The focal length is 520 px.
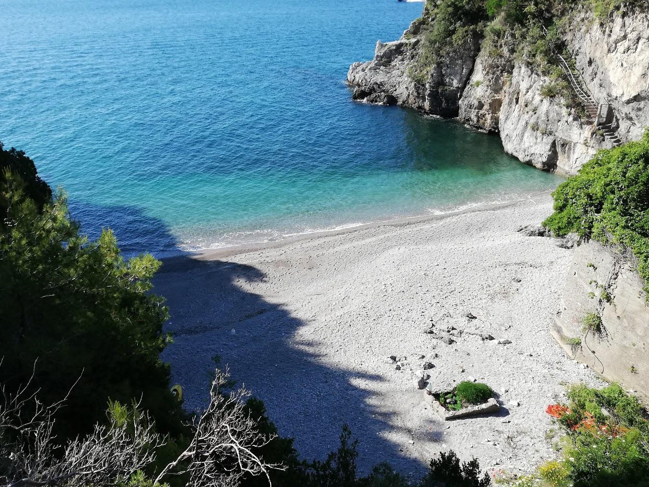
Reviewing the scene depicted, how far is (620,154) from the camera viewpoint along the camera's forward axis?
1736 centimetres

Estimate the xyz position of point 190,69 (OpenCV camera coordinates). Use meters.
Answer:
(-17.98, -23.24, 68.43)

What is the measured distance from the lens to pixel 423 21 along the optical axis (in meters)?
53.1

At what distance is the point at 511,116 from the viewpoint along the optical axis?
133 feet

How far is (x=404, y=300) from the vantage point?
2307 cm

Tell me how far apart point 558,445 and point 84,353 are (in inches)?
502

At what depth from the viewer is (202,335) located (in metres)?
21.2

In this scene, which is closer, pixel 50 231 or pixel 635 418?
pixel 50 231

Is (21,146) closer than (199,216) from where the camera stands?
No

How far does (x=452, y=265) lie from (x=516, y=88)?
69.4ft

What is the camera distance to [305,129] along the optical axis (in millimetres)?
47593

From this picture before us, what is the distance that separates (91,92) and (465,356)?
5417 cm

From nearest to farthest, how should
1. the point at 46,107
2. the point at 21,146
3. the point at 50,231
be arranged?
1. the point at 50,231
2. the point at 21,146
3. the point at 46,107

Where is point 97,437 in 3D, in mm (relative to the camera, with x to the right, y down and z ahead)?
(-4143, 3536, 9264)

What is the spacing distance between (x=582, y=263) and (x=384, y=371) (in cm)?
784

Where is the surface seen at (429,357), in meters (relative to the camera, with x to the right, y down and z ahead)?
(3.87, 4.20, 19.19)

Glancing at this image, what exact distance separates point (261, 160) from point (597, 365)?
1162 inches

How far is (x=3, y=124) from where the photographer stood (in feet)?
154

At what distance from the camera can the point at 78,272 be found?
11.4m

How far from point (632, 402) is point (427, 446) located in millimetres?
6054

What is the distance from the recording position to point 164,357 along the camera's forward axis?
1952cm

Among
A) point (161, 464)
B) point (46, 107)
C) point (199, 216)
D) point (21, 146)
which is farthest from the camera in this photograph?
point (46, 107)

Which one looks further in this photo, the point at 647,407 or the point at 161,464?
the point at 647,407
